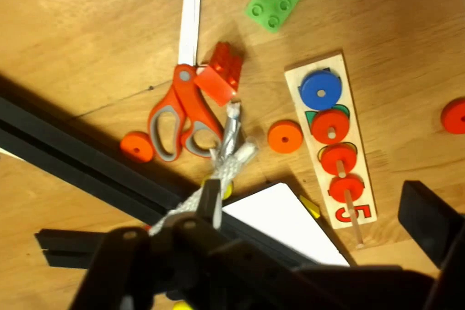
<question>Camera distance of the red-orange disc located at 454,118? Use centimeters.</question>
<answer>33.0</answer>
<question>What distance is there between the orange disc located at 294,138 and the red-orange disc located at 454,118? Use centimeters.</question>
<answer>15.6</answer>
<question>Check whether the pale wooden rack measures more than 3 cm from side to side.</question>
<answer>Yes.</answer>
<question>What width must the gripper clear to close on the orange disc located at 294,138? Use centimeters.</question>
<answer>3.7</answer>
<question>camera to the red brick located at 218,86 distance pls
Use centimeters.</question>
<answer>26.6</answer>
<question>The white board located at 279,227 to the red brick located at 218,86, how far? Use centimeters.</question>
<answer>21.1</answer>
